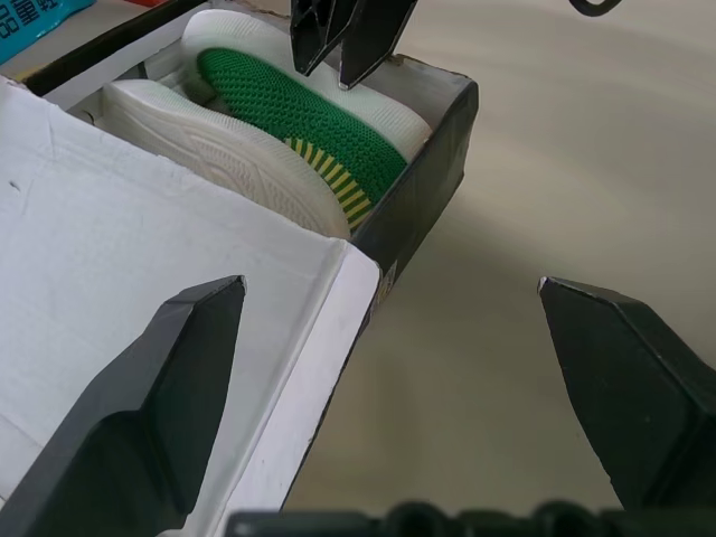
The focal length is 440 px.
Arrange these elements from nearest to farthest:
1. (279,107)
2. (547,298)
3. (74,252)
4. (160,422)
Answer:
(160,422), (547,298), (74,252), (279,107)

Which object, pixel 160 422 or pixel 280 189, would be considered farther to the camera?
pixel 280 189

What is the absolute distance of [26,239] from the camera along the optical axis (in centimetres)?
14.5

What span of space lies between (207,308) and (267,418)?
5.5 centimetres

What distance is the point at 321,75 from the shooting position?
0.190m

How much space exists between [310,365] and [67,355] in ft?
0.259

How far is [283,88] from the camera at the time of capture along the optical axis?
0.192 m

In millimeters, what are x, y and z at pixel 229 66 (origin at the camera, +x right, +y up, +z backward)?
(-59, 94, -201)

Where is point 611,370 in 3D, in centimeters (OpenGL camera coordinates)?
(4.4, -1.7, -7.5)

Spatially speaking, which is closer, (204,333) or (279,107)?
(204,333)

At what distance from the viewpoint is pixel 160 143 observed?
17.9 centimetres

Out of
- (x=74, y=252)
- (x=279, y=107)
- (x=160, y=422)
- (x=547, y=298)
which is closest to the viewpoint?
(x=160, y=422)

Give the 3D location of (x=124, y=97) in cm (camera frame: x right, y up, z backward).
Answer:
(-9.7, 7.2, -18.2)

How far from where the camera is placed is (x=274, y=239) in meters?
0.125

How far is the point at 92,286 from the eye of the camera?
13.7 cm

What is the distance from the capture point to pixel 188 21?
0.208 meters

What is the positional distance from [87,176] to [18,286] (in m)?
0.043

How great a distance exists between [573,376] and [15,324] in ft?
0.535

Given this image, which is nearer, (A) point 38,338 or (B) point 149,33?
(A) point 38,338

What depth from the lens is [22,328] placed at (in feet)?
0.460

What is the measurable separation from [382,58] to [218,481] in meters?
0.160

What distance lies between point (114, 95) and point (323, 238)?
0.130 m

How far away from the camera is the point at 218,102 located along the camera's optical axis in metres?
0.214
